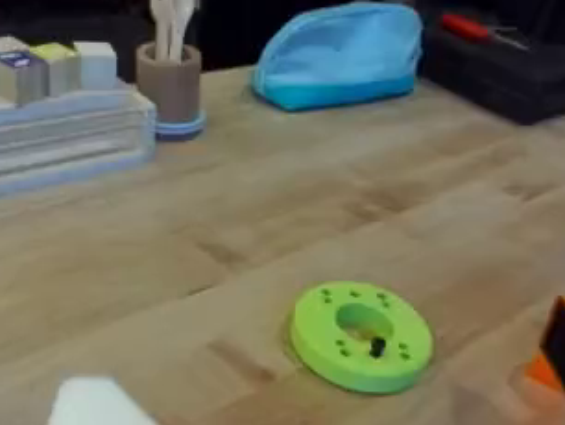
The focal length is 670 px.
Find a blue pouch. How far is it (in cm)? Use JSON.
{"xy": [340, 56], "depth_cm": 72.7}
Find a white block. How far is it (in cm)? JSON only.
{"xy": [98, 58], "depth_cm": 54.5}
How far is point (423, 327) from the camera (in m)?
0.427
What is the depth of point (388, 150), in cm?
67.5
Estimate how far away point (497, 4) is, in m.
1.587
